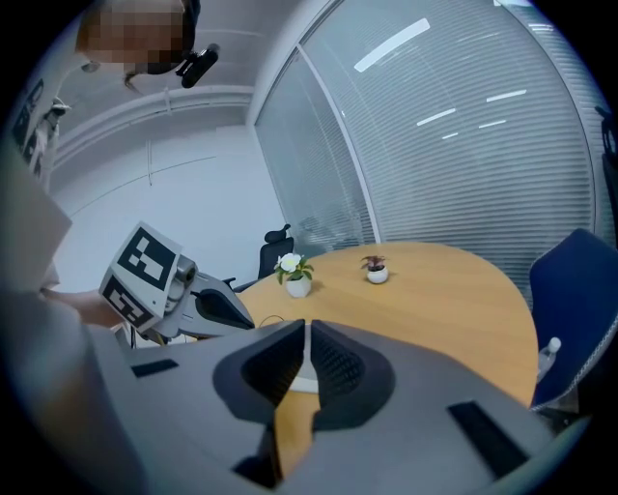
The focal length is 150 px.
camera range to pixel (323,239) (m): 1.28
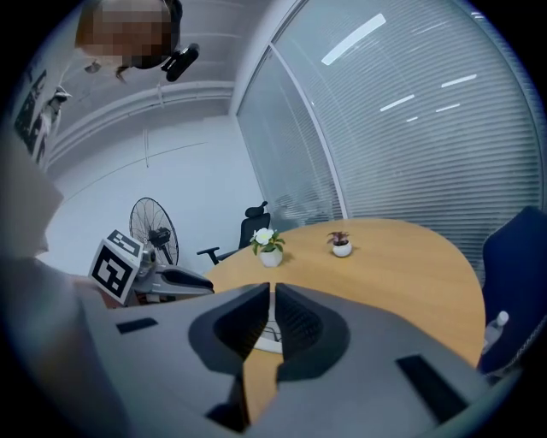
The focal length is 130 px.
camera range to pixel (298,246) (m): 0.60
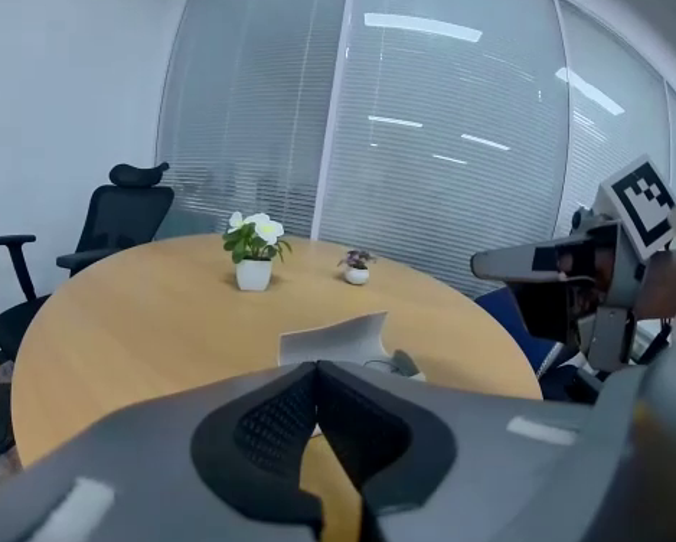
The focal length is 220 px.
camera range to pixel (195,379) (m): 0.20
